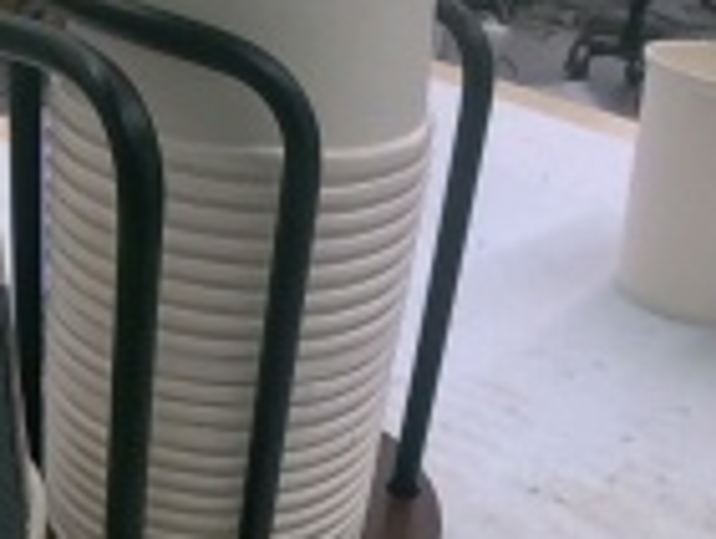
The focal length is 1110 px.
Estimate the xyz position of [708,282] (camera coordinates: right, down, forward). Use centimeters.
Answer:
(12.9, 0.5, 41.5)

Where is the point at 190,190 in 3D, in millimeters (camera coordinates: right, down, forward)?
(-29, -13, 187)

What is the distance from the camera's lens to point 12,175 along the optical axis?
0.219m

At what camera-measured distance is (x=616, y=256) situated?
0.471m

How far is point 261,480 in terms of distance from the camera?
0.203 m

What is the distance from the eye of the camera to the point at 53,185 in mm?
210

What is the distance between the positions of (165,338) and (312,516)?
2.17 inches

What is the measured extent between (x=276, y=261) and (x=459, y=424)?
16.1 cm

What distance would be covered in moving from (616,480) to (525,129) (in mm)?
337

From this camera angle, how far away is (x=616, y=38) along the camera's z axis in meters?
3.466

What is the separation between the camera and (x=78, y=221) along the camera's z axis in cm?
19.9

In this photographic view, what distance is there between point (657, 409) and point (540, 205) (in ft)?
0.566

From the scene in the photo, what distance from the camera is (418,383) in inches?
10.42

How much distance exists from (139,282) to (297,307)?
0.037 meters

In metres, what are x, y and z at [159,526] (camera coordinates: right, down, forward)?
(-0.040, 0.052, 0.218)

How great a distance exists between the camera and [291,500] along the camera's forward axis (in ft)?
0.729

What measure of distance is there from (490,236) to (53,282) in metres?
0.280

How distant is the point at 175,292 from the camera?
19.5 centimetres
